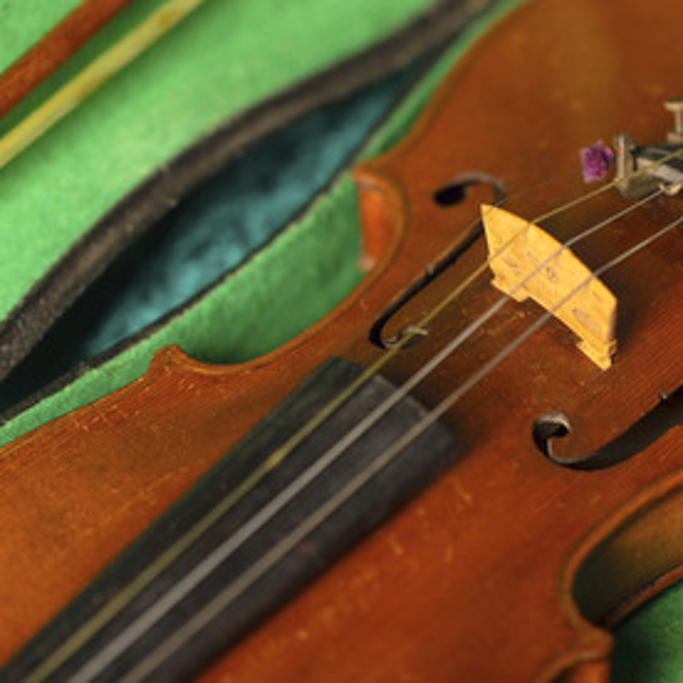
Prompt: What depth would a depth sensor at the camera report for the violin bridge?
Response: 383mm

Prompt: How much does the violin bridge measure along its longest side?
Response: 40mm

